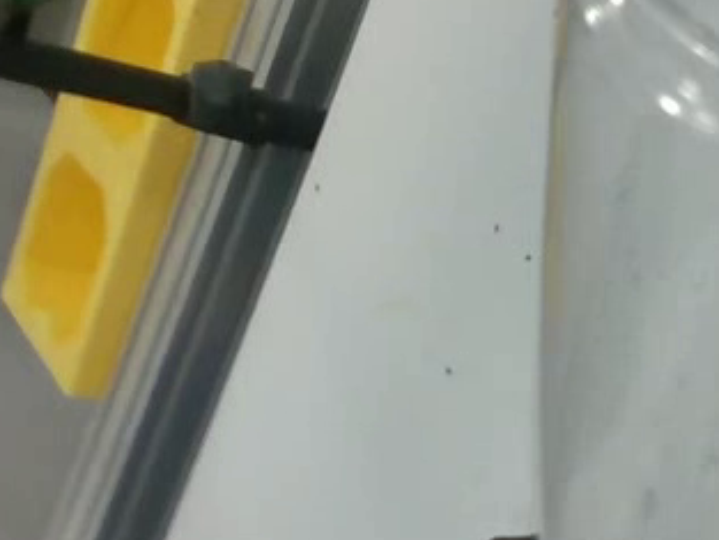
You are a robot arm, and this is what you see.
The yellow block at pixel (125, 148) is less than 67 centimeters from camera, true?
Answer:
No.
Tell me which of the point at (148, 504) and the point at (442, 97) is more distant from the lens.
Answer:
The point at (148, 504).
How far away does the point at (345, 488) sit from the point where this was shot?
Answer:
64.9 centimeters.
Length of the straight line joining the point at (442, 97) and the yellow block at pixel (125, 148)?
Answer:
34.6 centimeters.
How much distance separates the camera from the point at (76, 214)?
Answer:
99.4 centimeters.
